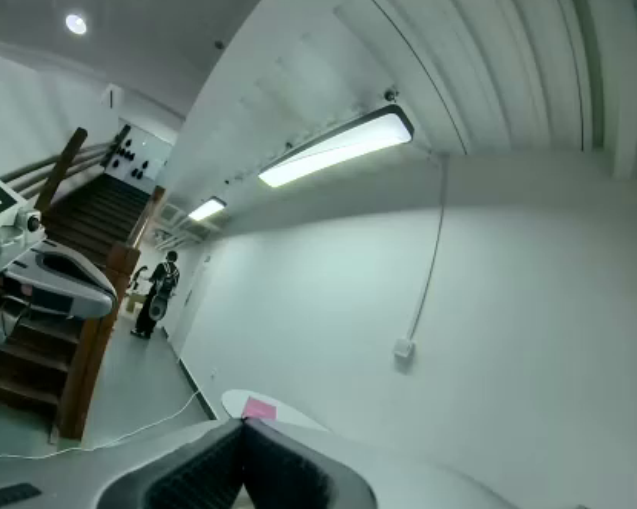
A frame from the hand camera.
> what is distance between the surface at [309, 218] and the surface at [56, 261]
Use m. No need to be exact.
approx. 2.1 metres
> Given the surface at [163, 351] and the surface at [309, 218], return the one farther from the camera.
the surface at [163, 351]
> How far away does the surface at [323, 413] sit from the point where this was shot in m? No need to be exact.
approx. 1.2 metres
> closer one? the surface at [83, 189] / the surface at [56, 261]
the surface at [56, 261]
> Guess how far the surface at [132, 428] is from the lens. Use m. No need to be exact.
approx. 1.0 metres
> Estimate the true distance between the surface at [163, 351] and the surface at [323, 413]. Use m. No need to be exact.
approx. 3.0 metres
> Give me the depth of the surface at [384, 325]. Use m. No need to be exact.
approx. 1.3 metres
